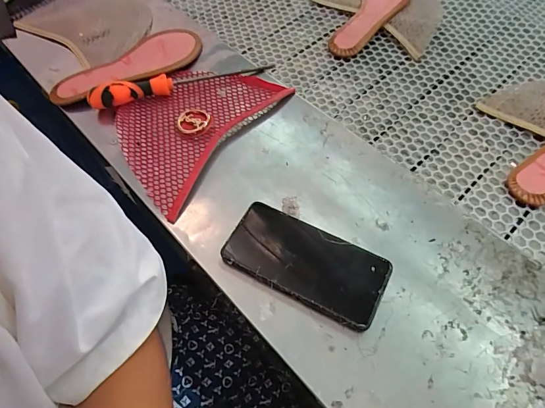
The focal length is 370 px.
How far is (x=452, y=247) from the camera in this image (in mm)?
384

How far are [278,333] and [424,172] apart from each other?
0.269 metres

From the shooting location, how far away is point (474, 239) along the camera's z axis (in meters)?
0.384

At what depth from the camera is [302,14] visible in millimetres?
633

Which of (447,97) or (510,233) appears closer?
(510,233)

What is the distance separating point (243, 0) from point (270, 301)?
1.839 feet

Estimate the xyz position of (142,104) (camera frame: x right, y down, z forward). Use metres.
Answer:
(-0.177, -0.135, 0.498)

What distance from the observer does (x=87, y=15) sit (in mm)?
582

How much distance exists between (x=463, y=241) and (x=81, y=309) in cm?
35.8

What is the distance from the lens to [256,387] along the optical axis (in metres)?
0.479

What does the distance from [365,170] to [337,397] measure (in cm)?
24.5

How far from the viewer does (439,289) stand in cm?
36.6

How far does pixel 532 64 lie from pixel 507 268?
0.364 metres

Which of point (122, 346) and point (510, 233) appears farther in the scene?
point (510, 233)

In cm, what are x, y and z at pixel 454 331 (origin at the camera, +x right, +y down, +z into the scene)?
(17.2, 12.1, 34.7)

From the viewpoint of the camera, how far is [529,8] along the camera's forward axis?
0.620 metres

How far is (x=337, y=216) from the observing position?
413mm

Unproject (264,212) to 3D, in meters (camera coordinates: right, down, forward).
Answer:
(-0.008, 0.010, 0.407)

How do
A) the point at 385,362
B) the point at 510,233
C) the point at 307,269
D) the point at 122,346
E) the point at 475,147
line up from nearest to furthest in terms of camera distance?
the point at 122,346, the point at 385,362, the point at 307,269, the point at 510,233, the point at 475,147

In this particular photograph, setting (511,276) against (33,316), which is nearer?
(33,316)

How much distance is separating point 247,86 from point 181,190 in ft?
0.602

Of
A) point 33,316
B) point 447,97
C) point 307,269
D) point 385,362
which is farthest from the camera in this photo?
point 447,97

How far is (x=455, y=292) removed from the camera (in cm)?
36.4
